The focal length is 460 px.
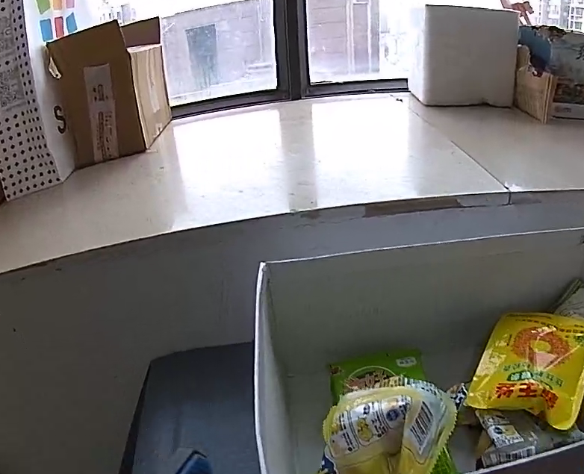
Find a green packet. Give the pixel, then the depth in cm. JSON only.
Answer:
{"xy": [376, 373], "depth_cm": 33.9}

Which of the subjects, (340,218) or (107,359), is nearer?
(340,218)

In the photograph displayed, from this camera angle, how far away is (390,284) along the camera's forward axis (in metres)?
0.359

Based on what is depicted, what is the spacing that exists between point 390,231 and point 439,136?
232 mm

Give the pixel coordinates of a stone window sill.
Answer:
(302, 160)

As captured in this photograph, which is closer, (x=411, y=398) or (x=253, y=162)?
(x=411, y=398)

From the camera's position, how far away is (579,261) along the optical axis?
354mm

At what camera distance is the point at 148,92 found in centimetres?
72.7

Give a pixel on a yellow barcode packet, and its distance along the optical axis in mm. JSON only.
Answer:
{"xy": [386, 434], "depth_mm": 222}

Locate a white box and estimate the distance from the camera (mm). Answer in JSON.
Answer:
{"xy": [461, 55], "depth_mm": 689}

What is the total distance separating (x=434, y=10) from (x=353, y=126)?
24.9 cm

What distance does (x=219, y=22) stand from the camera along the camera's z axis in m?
0.853

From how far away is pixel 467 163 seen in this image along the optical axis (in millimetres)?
476

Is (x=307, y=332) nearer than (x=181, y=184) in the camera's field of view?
Yes

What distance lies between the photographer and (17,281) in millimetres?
412

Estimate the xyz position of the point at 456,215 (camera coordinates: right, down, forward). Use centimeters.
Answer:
(15.2, -2.3, 41.0)

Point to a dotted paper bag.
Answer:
(33, 55)

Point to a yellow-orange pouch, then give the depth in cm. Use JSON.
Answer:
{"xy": [532, 365], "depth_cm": 28.5}

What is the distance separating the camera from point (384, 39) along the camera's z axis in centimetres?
88.3

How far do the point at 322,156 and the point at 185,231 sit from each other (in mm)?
205

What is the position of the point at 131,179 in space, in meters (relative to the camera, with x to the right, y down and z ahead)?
(-0.211, -0.080, 0.574)

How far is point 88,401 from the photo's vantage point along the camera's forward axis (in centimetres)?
48.2
